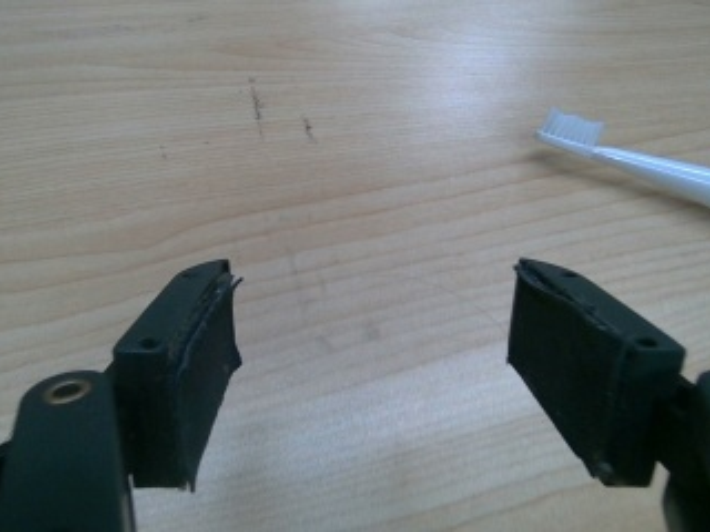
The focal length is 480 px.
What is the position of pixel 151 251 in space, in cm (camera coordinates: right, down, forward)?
(-7.5, -0.5, 17.2)

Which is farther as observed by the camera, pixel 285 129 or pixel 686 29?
pixel 686 29

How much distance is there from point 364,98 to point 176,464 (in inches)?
7.76

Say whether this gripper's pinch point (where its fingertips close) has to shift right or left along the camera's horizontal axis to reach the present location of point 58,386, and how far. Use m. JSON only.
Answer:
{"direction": "left", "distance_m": 0.043}

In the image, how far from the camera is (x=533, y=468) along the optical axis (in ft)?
0.49

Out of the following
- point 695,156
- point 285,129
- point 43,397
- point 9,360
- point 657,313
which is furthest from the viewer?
point 695,156

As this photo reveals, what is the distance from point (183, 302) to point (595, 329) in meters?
0.07

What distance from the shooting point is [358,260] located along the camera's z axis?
18.1cm

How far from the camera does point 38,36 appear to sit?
0.753 feet

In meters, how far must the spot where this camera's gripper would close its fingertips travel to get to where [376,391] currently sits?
0.05

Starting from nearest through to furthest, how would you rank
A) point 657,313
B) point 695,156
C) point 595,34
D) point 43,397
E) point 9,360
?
point 43,397
point 9,360
point 657,313
point 695,156
point 595,34

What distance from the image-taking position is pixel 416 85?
0.24m

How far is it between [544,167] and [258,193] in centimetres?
12.6

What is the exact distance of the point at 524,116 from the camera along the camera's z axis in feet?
0.78

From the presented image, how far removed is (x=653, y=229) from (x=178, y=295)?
0.20 meters

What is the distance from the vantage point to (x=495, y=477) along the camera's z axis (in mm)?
145

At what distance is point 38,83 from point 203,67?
0.246 feet

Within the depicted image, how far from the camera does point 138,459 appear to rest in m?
0.07

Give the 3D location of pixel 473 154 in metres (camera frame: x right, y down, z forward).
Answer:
(0.052, -0.050, 0.218)

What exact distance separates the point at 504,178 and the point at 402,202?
4.9 centimetres

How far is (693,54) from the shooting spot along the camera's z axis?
28.0 cm

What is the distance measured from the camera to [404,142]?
21.7 centimetres

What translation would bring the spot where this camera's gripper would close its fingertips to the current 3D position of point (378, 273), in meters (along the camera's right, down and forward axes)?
(0.006, -0.005, 0.065)

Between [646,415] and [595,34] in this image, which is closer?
[646,415]

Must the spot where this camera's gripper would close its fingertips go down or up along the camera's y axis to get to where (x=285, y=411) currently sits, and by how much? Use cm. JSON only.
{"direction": "down", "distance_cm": 3.8}

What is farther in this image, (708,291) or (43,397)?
(708,291)

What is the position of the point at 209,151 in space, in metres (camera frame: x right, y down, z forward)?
(-0.062, -0.049, 0.201)
